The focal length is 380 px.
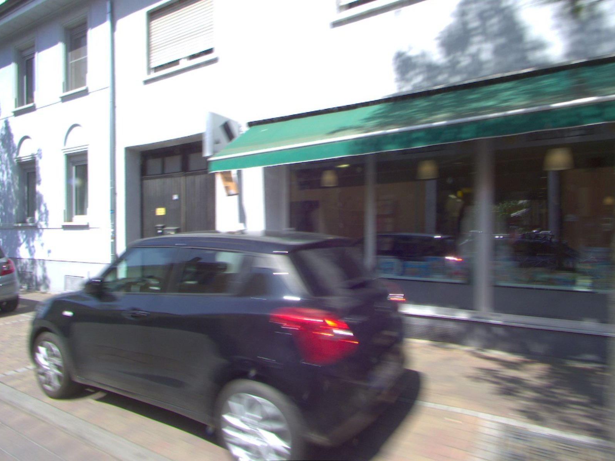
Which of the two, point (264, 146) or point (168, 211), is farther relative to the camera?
point (168, 211)

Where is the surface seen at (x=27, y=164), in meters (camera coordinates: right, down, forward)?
(-8.13, -1.83, 11.00)

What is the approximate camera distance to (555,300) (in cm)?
439

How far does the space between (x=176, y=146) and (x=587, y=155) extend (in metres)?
8.43

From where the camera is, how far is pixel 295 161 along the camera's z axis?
475 centimetres

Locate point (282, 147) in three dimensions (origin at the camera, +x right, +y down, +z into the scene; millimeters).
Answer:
(-336, -1079, 5112)

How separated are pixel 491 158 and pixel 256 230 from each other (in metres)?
3.79

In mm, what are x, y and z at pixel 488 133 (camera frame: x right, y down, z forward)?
(1731, -886, 3620)

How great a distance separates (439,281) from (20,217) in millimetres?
11734

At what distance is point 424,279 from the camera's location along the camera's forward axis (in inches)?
207

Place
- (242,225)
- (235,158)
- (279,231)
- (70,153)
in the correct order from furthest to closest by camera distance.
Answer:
1. (70,153)
2. (242,225)
3. (279,231)
4. (235,158)

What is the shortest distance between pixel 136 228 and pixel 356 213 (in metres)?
5.61

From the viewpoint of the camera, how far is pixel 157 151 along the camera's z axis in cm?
860

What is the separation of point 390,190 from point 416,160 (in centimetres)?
485

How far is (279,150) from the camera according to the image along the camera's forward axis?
501 centimetres

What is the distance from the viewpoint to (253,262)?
261 centimetres

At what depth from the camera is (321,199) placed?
9580 millimetres

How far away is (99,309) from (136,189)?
613cm

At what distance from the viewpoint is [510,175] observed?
10291 millimetres

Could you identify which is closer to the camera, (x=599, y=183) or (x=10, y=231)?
(x=599, y=183)

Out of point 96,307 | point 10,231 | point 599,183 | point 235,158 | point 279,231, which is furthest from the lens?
point 10,231

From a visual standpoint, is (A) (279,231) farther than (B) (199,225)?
No

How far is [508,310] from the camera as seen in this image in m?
4.62
